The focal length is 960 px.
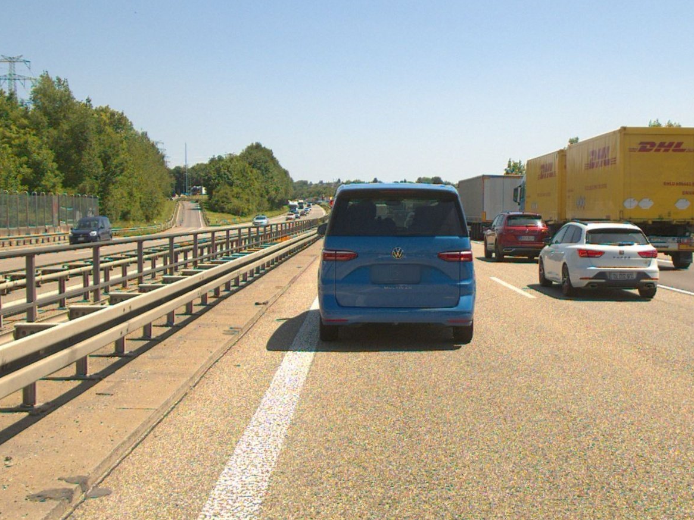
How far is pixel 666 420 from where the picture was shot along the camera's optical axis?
23.6 feet

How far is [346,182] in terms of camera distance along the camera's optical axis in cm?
1173

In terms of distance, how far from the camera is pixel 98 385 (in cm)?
828

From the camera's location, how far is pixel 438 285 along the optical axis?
1085cm

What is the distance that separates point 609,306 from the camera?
16.2 m

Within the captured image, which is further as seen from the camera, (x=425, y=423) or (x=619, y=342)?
(x=619, y=342)

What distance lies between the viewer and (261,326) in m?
13.1

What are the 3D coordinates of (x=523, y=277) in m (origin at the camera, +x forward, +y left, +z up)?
(23.49, -4.33, -0.41)

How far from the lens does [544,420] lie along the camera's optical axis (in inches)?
280

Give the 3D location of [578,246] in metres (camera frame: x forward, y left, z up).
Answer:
(18.11, -4.39, 0.25)

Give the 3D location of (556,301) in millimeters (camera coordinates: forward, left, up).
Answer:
(16897, -3692, -713)

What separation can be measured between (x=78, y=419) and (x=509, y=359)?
503 centimetres

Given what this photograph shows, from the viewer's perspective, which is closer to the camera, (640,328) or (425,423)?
(425,423)

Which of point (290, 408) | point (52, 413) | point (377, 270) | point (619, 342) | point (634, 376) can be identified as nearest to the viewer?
point (52, 413)

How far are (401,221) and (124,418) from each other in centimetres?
476

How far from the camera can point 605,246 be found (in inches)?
691

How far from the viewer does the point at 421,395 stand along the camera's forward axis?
8.27 metres

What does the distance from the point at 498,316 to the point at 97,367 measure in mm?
7064

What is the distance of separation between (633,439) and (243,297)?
408 inches

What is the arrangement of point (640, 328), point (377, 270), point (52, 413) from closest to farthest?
1. point (52, 413)
2. point (377, 270)
3. point (640, 328)

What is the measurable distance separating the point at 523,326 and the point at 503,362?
127 inches

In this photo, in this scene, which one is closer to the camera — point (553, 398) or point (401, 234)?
point (553, 398)

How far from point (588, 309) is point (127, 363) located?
8815 mm
